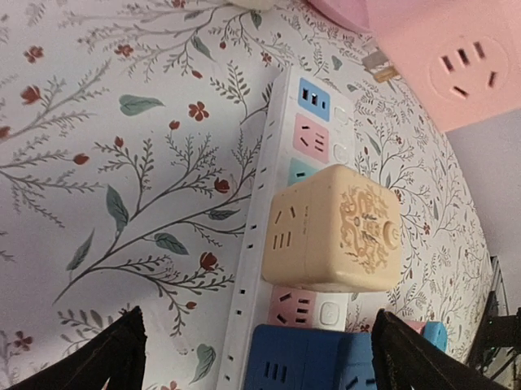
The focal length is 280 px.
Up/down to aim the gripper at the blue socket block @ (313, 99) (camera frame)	Up.
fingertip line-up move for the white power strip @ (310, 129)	Right by 40mm and up by 40mm.
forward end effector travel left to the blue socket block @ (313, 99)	173mm.
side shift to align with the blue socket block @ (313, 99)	Right by 46mm.
